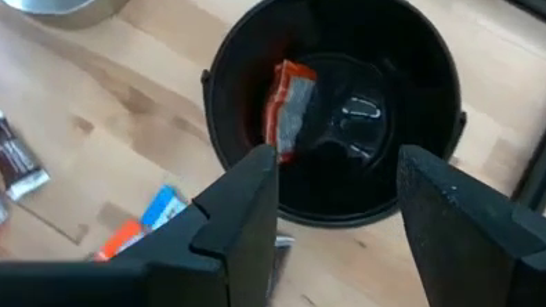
Input: How much further along its pointing direction must the tool tip go to reach the level of the orange candy wrapper @ (296,76)? Use cm. Digits only.
Output: 24.6
Input: To get my fingers lined up with the orange candy wrapper @ (296,76), which way and how far do I move sideways? Use cm.
Output: left: 2.1
